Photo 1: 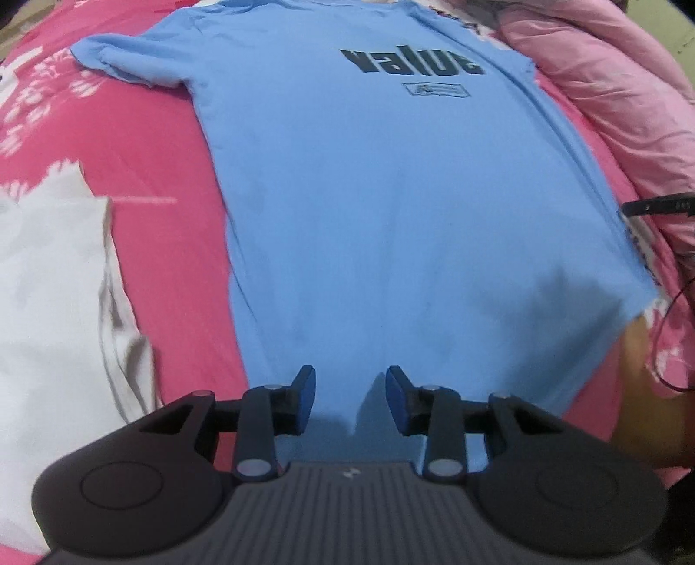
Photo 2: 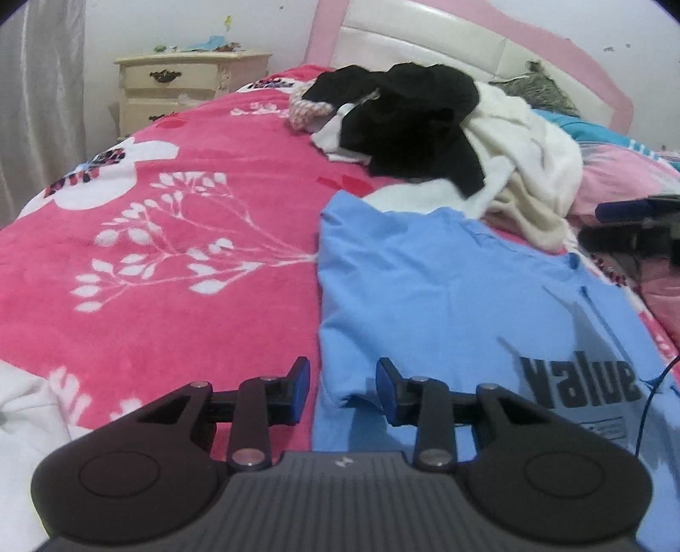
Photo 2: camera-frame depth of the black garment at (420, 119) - 33.3 centimetres.
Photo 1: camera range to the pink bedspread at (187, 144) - 20.0 centimetres.
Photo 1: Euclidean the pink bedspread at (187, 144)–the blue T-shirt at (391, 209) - 16.2 centimetres.
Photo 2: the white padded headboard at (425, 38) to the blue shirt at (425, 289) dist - 114.4 centimetres.
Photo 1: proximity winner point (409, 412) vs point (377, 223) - Point (409, 412).
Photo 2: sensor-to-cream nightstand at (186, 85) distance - 81.0 centimetres.
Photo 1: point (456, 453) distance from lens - 6.4 centimetres.
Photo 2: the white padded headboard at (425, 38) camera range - 86.5 centimetres.
